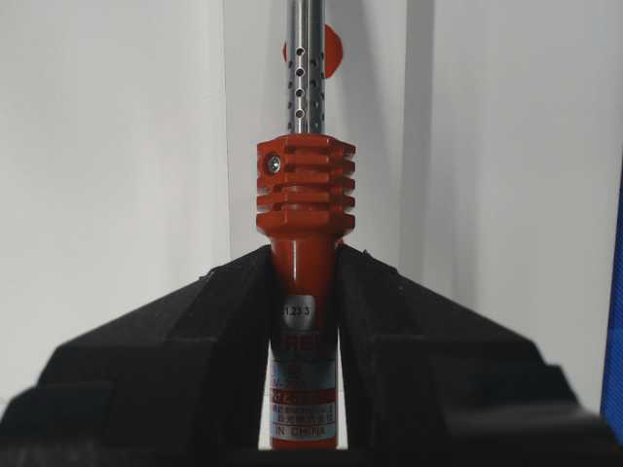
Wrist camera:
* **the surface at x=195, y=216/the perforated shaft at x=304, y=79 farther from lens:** the surface at x=195, y=216
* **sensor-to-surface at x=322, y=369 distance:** 145 mm
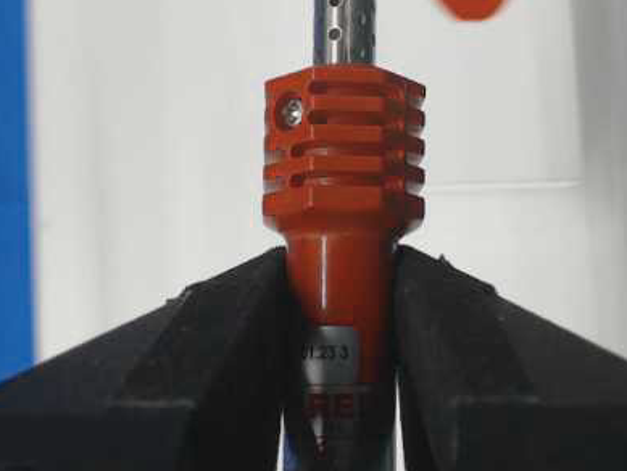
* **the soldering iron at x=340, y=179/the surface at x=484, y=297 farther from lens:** the soldering iron at x=340, y=179
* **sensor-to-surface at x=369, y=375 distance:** 146 mm
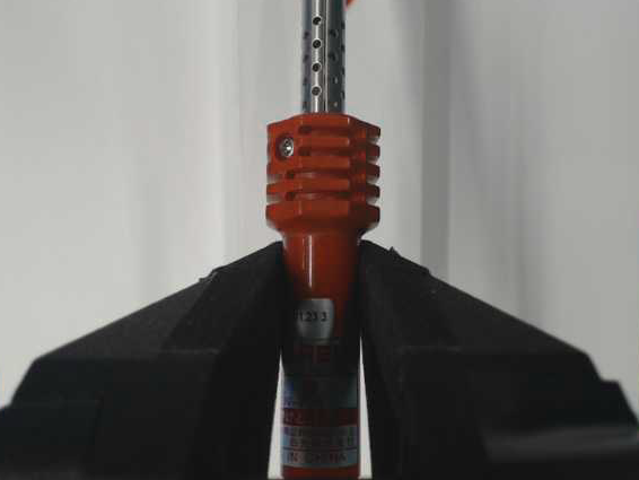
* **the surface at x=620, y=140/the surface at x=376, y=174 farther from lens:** the surface at x=620, y=140
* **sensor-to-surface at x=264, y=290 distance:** 119 mm
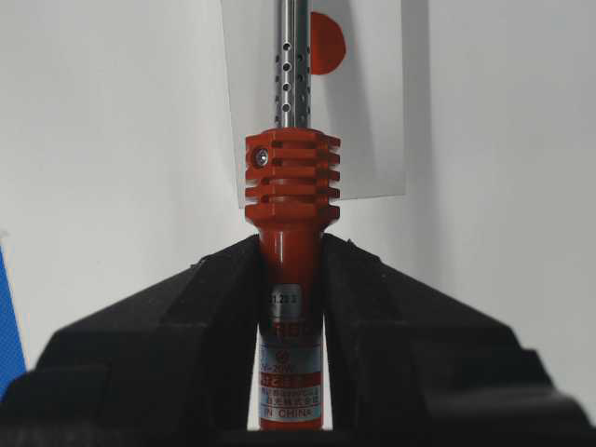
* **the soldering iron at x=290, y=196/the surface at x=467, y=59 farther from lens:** the surface at x=467, y=59
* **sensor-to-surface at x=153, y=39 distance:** 198 mm
